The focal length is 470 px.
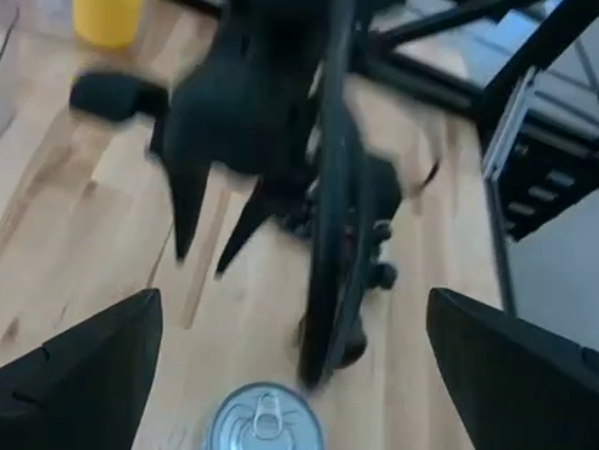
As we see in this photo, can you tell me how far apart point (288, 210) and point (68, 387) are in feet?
0.658

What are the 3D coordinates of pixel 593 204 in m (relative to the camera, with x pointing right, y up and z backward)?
(1.396, 0.096, -2.341)

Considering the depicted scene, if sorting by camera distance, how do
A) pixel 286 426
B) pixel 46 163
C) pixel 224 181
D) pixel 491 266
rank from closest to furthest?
pixel 286 426 < pixel 46 163 < pixel 224 181 < pixel 491 266

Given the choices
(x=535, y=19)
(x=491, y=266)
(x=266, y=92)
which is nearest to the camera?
(x=266, y=92)

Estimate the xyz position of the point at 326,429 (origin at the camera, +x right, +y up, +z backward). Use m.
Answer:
(0.021, -0.164, -0.378)

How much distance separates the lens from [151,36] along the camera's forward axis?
1.818 feet

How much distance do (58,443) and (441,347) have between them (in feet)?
0.255

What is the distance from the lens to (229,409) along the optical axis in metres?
0.327

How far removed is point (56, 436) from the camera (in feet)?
0.191

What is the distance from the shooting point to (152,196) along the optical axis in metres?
0.433

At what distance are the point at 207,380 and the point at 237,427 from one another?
2.12 inches

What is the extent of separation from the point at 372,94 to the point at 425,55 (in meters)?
0.156

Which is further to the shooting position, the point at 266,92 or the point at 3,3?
the point at 3,3

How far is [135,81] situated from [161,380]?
22.2 cm

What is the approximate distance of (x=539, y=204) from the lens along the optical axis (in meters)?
0.812

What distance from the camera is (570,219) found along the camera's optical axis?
7.223 feet

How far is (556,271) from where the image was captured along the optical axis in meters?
1.967

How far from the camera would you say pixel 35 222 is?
37.5cm

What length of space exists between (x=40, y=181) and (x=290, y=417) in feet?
0.962

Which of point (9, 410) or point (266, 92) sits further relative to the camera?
point (266, 92)

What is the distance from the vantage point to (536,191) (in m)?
0.792

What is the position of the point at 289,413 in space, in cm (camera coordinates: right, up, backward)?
(-0.8, -13.8, -34.2)

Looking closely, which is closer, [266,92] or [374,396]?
[266,92]
